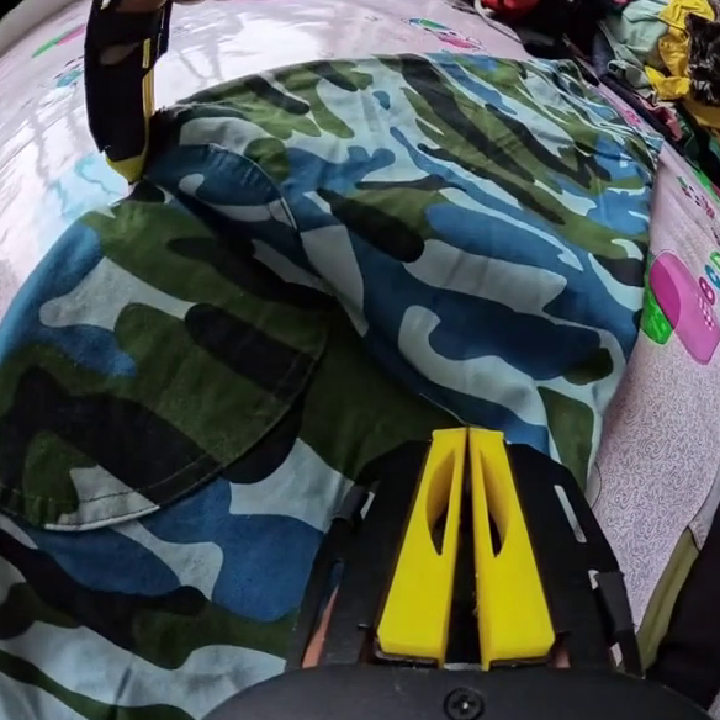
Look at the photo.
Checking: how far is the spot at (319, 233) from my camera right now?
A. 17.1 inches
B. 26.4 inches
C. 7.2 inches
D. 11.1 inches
C. 7.2 inches
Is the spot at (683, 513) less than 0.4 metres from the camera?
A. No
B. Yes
B. Yes
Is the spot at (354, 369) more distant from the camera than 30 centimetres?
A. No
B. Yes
A. No
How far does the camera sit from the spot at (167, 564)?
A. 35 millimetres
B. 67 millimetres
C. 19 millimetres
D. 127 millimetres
D. 127 millimetres
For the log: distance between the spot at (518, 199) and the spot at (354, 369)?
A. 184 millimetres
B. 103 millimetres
A. 184 millimetres
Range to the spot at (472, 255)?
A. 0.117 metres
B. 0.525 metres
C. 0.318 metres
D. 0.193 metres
D. 0.193 metres
